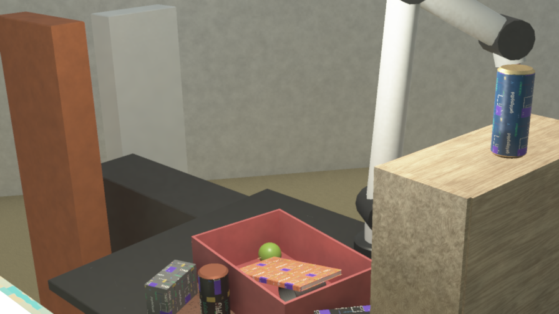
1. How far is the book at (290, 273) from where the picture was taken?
1.6 metres
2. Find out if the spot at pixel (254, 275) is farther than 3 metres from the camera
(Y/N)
N
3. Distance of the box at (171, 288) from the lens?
1.5 metres
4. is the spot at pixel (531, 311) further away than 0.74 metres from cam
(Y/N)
Y
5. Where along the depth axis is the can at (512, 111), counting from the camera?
1.0 metres
